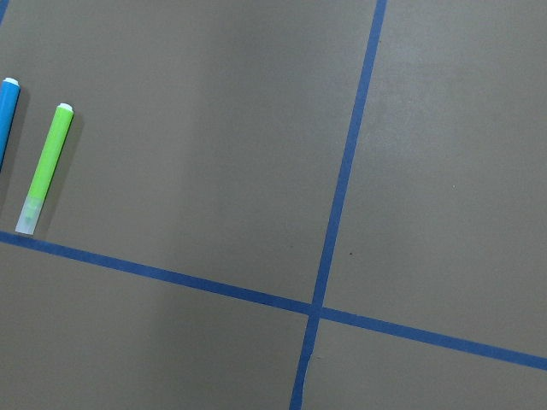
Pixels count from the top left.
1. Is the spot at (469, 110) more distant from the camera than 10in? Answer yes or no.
yes
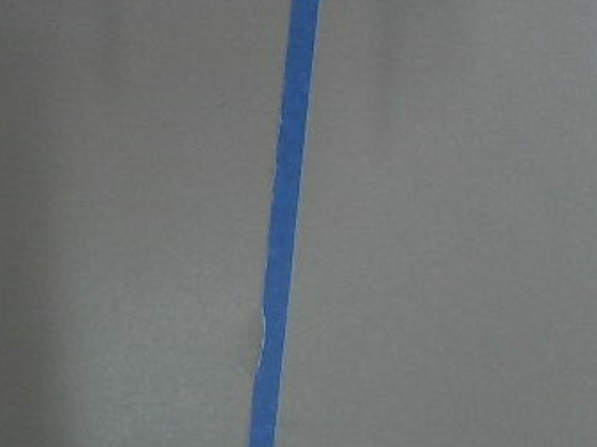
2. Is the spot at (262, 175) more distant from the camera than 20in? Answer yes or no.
no
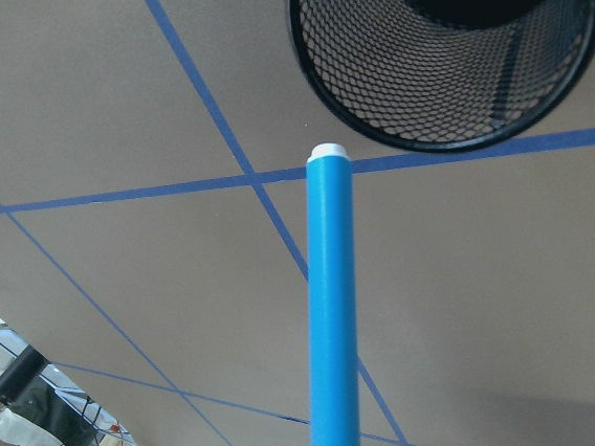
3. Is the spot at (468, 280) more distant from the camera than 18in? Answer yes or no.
no
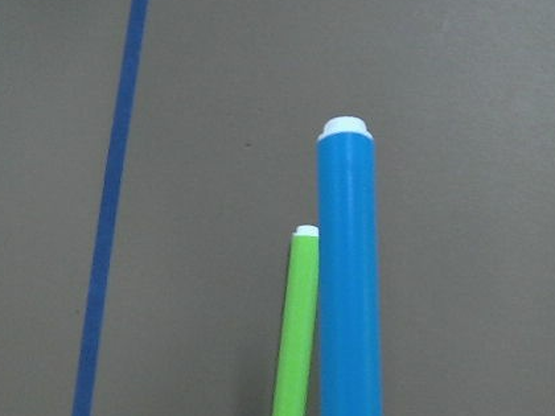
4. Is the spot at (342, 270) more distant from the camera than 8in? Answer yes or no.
no
